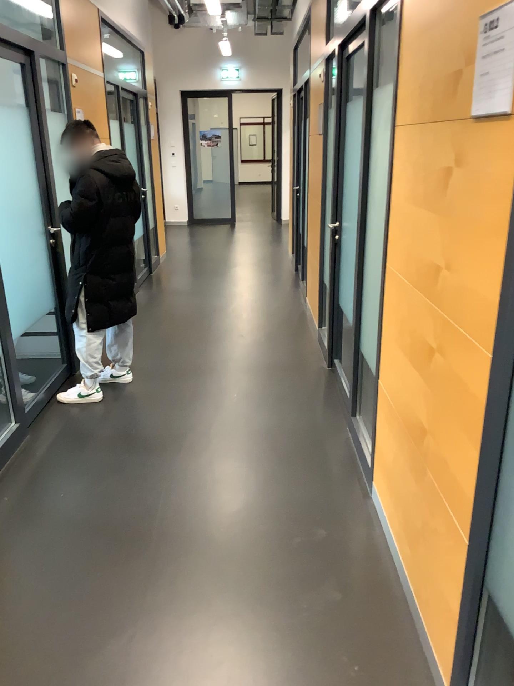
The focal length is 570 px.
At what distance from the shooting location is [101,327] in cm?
363

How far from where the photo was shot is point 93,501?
2.57 meters

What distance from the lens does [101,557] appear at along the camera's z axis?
222 cm

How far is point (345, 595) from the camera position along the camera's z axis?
2014mm

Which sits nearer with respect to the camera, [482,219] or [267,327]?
[482,219]

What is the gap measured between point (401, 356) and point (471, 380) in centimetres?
67

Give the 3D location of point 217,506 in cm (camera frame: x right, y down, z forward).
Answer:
(-17, 76, 254)

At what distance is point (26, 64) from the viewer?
3328mm

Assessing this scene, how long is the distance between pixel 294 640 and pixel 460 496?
0.81m

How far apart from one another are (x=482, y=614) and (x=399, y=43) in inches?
70.2

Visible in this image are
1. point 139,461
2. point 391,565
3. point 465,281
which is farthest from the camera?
point 139,461

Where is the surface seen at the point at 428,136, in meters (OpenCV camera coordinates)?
(0.50, -0.58, 1.65)

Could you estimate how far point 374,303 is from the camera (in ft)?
7.84

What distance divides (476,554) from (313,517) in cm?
114

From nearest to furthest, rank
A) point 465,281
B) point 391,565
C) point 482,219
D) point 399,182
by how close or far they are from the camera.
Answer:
point 482,219, point 465,281, point 399,182, point 391,565

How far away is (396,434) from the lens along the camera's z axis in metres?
2.11

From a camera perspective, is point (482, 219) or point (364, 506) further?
point (364, 506)

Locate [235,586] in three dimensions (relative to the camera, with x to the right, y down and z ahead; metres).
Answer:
(-0.07, 0.91, 2.06)

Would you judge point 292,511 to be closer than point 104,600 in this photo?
No

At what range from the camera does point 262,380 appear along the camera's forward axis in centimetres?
386

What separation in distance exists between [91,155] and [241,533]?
92.2 inches

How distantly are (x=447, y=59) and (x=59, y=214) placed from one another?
259 centimetres

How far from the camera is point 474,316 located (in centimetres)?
132
